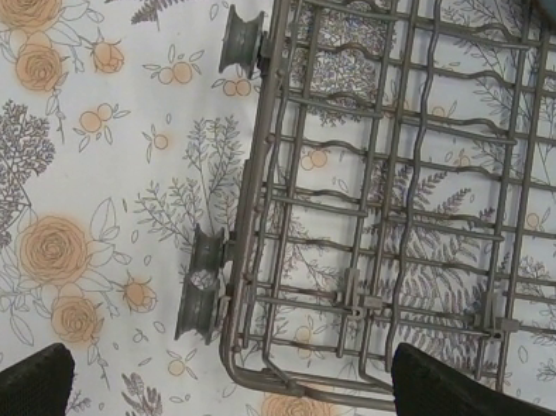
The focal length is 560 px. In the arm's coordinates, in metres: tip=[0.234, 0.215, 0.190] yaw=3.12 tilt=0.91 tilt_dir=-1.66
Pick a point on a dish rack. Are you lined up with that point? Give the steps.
Dish rack: at (426, 116)
Where the gripper would land if it went straight down: (214, 336)
Error right in the picture ≈ 0.129 m
Error up in the picture ≈ 0.126 m
Picture right, in the arm's axes = (cos(yaw), sin(yaw)) = (cos(3.12), sin(3.12)) = (-1.000, 0.022)
Picture up, in the arm's axes = (-sin(yaw), cos(yaw)) = (-0.022, -1.000)
Move = error right × picture right + error up × picture up = 0.129 × (-1.000, 0.022) + 0.126 × (-0.022, -1.000) = (-0.132, -0.123) m
Goal = tip + move = (0.234, 0.215) + (-0.132, -0.123) = (0.102, 0.092) m
Distance to move = √((-0.132)² + (-0.123)²) = 0.180 m
Lined up (within 0.02 m)? 0.180 ≥ 0.02, so no
